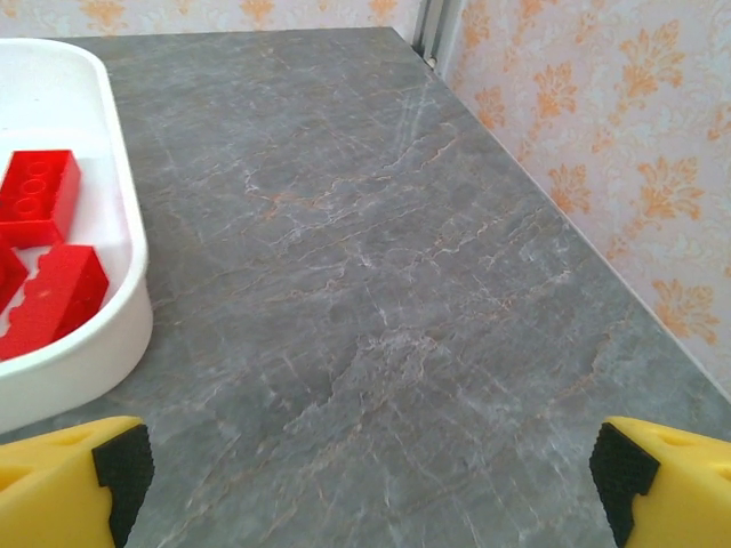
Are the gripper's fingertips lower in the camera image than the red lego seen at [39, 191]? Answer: yes
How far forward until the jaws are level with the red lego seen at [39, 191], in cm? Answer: 18.0 centimetres
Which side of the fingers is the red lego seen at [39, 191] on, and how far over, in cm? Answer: left: 19.1 centimetres
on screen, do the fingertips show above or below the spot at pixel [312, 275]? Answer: below
